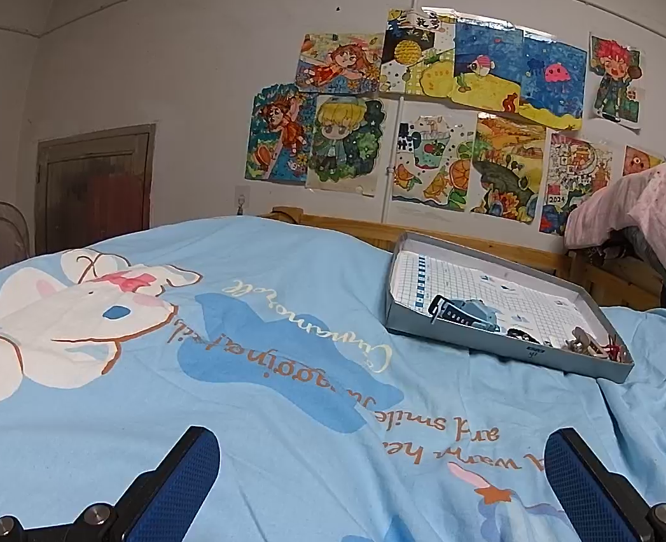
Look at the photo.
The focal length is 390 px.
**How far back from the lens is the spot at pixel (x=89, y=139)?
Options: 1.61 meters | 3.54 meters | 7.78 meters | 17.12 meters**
1.61 meters

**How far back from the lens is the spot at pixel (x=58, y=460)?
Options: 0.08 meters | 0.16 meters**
0.16 meters

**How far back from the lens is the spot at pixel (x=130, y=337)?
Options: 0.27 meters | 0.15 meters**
0.27 meters

